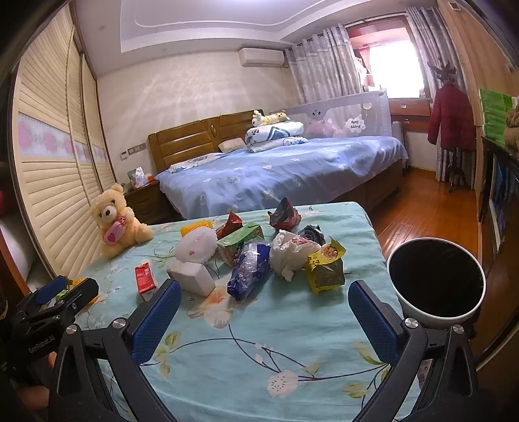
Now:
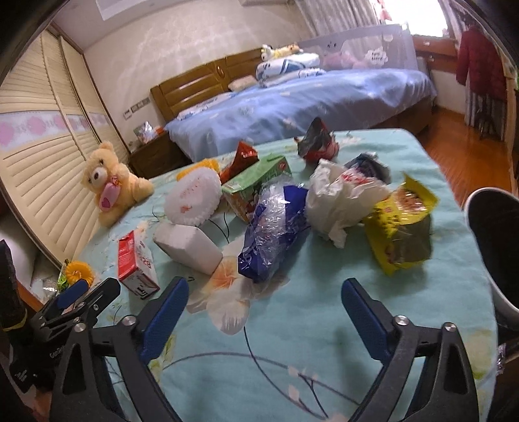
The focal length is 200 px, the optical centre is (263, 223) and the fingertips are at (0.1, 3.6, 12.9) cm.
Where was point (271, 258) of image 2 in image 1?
[247, 284]
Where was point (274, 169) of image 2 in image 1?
[252, 234]
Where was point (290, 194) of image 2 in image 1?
[261, 249]
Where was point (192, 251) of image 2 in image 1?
[199, 278]
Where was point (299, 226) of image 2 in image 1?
[265, 268]
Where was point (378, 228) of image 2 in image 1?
[308, 268]
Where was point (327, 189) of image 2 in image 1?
[280, 246]
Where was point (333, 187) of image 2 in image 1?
[284, 245]
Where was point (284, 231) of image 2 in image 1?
[256, 270]
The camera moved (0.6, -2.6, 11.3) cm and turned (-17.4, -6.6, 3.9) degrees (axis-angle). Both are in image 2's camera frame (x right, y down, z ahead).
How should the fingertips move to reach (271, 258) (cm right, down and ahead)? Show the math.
Match in image 1: (247, 284)
Lens distortion: small
With the camera's turn undone = (247, 284) rotated by (17.4, 6.6, -3.9) degrees = (272, 222)
Shift in y = 222 − 258 = -36 px
Pixels from centre = 222 − 223 = -1 px
Depth = (focal length × move down − pixels from centre × move ahead) ÷ shift = (200 × (-2.6) − (-1) × 11.3) ÷ (-36) = (-520 − (-11.3)) ÷ (-36) = -508.7 ÷ (-36) = 14.1 cm
Right of the camera = (x − centre x) × depth ÷ focal length = (271 − 263) × 14.1 ÷ 200 = 0.6 cm
Down from the camera = (y − centre y) × depth ÷ focal length = (258 − 223) × 14.1 ÷ 200 = 2.5 cm
From the fingertips = (right, down, depth) − fingertips = (0.6, 2.5, 14.1) − (0.1, 3.6, 12.9) = (0.5, -1.1, 1.2) cm
Would closing now pinch that exact spot? maybe
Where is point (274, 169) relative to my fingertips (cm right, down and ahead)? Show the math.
Match in image 1: (252, 234)
Lens distortion: small
With the camera's turn undone = (252, 234) rotated by (17.4, 6.6, -3.9) degrees = (274, 172)
Shift in y = 172 − 169 = 3 px, too small to triangulate
Depth ≈ 21.8 cm
Right of the camera ≈ 1.3 cm
Down from the camera ≈ -6.0 cm
From the fingertips = (right, down, depth) − fingertips = (1.3, -6.0, 21.8) − (0.1, 3.6, 12.9) = (1.2, -9.6, 8.9) cm
Would closing now pinch that exact spot? no
